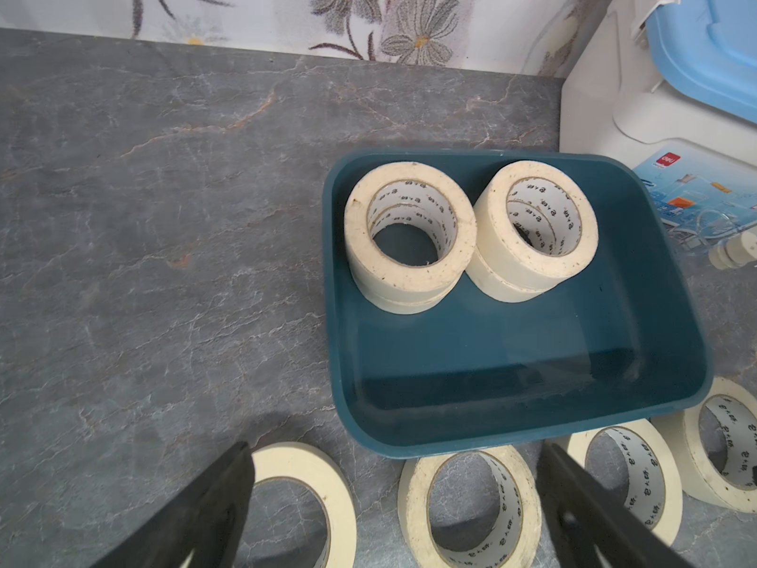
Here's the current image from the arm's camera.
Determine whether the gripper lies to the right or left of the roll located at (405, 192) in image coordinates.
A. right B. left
B
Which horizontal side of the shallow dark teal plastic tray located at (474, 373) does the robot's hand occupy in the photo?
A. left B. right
A
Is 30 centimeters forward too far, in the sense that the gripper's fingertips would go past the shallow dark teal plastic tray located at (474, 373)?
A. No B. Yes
B
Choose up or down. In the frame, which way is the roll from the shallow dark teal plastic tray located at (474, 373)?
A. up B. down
A
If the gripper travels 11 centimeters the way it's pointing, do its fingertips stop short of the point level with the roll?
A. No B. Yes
B
